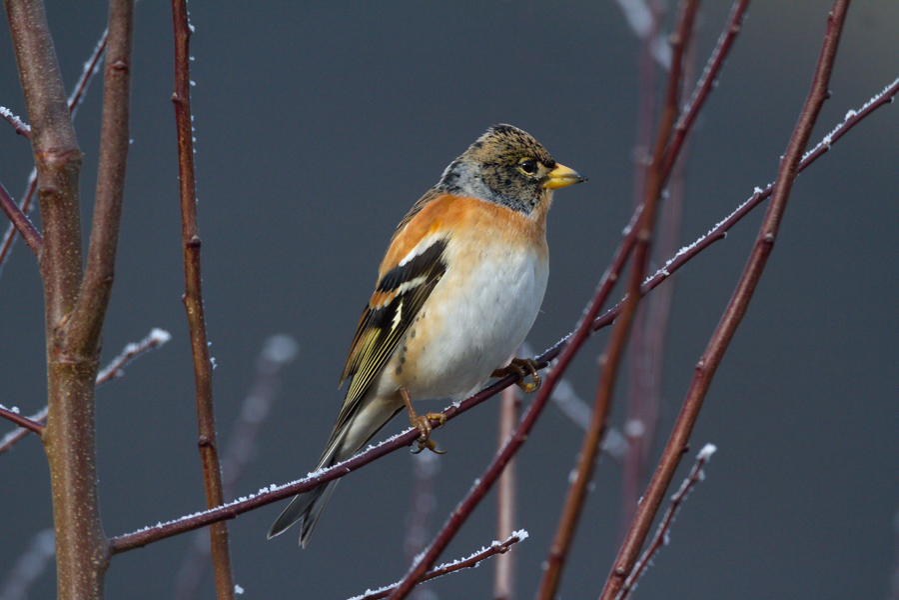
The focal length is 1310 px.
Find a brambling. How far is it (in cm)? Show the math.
Location: (449, 299)
Endpoints: (302, 542), (538, 143)
Size in pixels = sqrt((538 - 302)^2 + (542 - 143)^2) = 464 px
Physical size ≈ 15.8 cm
Depth = focal length * physical size / size in pixels = 1310 * 15.8 / 464 = 44.6 cm
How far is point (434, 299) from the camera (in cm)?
43.8
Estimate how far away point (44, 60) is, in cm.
29.7
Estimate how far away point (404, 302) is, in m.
0.447
